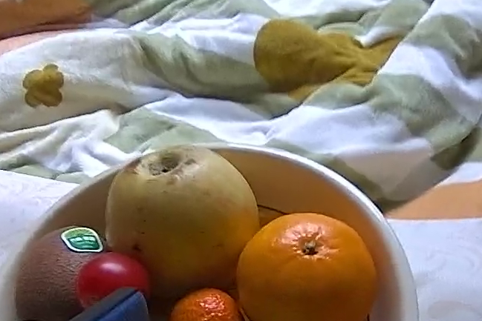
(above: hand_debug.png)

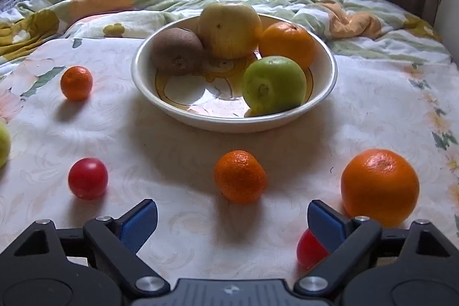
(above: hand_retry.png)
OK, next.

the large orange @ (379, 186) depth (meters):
0.155
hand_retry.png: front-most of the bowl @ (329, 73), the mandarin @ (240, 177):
mandarin
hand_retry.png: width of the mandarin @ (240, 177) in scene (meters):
0.037
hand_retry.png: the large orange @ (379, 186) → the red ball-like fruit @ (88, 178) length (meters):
0.196
